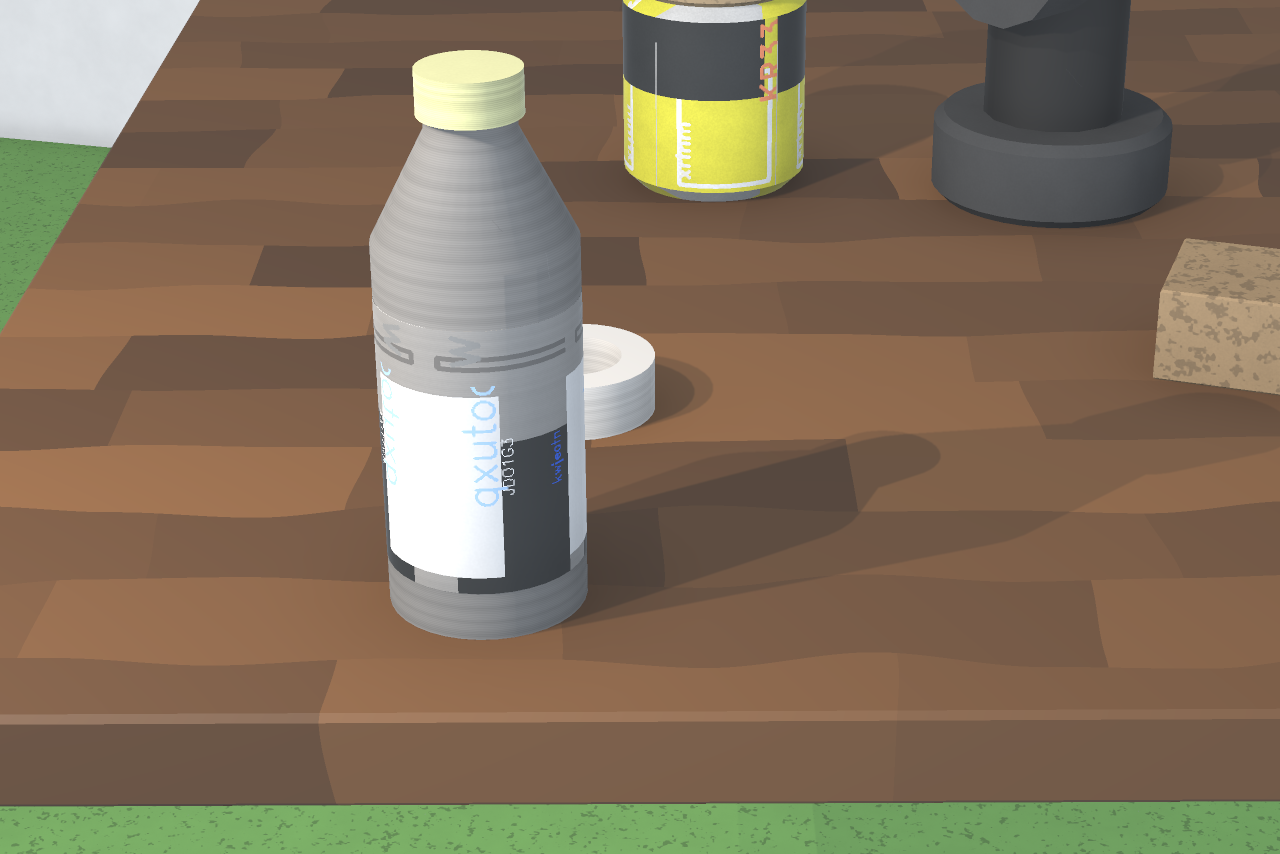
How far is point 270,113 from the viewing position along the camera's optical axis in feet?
3.750

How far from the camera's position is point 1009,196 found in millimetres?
998

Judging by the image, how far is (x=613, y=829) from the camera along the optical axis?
2.068 m

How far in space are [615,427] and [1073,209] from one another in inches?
10.22

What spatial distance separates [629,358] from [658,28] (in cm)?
21.2

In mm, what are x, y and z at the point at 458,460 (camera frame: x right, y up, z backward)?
(-50, -9, -687)

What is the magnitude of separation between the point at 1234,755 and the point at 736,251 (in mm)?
365

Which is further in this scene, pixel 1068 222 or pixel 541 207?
pixel 1068 222

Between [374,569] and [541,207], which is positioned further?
[374,569]

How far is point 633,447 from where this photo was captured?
2.702ft

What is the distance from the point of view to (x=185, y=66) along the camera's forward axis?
3.968 feet

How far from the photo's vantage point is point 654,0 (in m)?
1.007

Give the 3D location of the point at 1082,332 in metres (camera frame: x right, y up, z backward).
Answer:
(0.161, 0.034, -0.907)

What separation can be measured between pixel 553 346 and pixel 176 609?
14.3 cm

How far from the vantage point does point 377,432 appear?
2.742ft

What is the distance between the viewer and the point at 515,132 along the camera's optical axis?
672mm

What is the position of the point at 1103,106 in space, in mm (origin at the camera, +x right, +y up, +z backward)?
(187, 129, -1002)

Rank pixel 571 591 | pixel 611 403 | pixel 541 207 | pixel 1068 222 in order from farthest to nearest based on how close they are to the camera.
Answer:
pixel 1068 222
pixel 611 403
pixel 571 591
pixel 541 207

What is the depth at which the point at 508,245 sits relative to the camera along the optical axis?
2.182 feet

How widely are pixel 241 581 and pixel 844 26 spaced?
616 millimetres

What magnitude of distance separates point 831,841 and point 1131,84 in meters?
1.015

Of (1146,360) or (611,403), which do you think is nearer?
(611,403)

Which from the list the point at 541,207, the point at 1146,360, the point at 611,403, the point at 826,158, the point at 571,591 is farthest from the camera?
the point at 826,158
